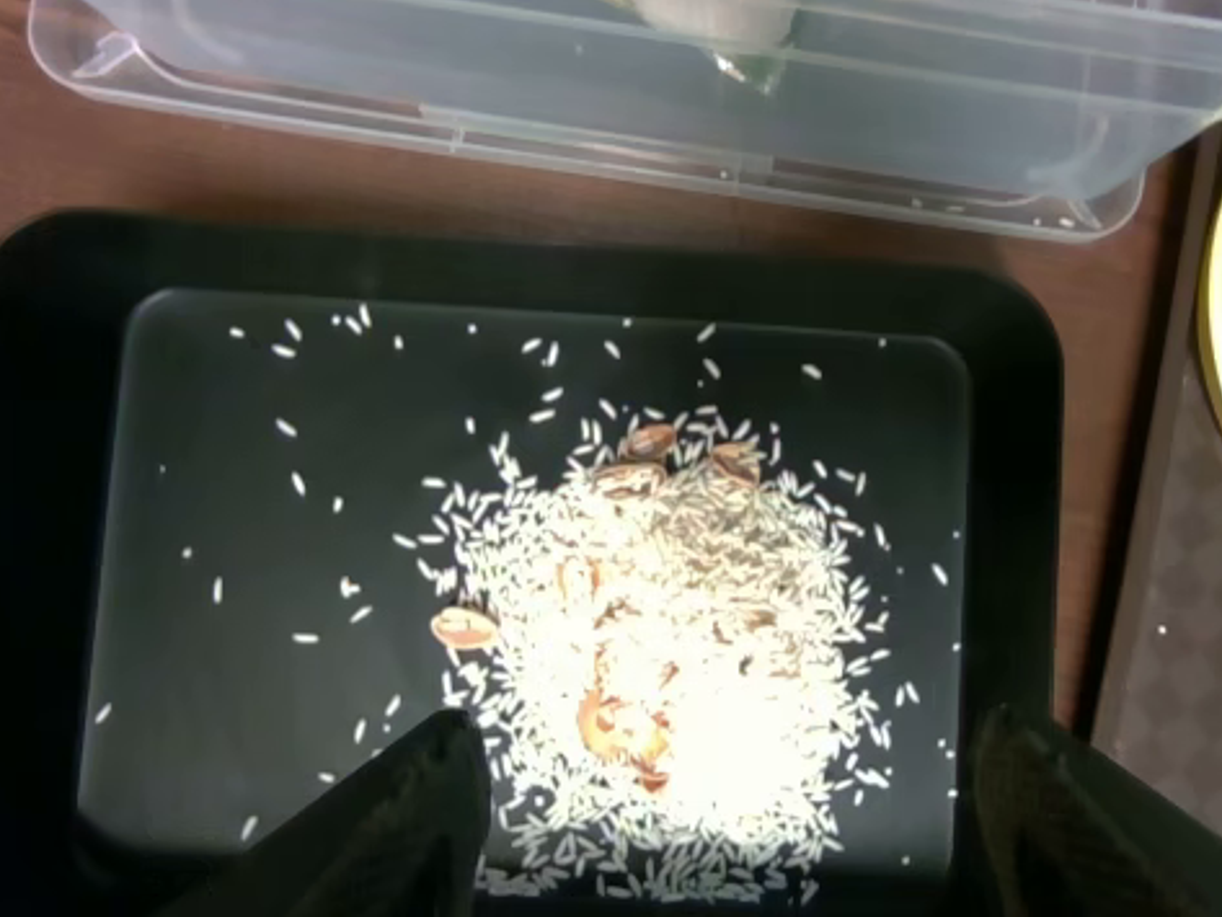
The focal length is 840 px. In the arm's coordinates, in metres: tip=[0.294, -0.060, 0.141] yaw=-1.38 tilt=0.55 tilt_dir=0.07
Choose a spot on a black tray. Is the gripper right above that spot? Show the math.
Black tray: at (83, 267)
Going straight down, the gripper lands at: (682, 618)
Error right in the image ≈ -0.158 m
Error up in the image ≈ 0.092 m
Image right, in the arm's axes = (cos(yaw), sin(yaw)) = (cos(-1.38), sin(-1.38)) = (0.190, -0.982)
Image up, in the arm's axes = (-sin(yaw), cos(yaw)) = (0.982, 0.190)
Move = error right × image right + error up × image up = -0.158 × (0.190, -0.982) + 0.092 × (0.982, 0.190) = (0.060, 0.173) m
Target = tip + move = (0.294, -0.060) + (0.060, 0.173) = (0.354, 0.113) m
Length of the move = √(0.060² + 0.173²) = 0.183 m
Lined up (within 0.02 m)? 0.183 ≥ 0.02, so no
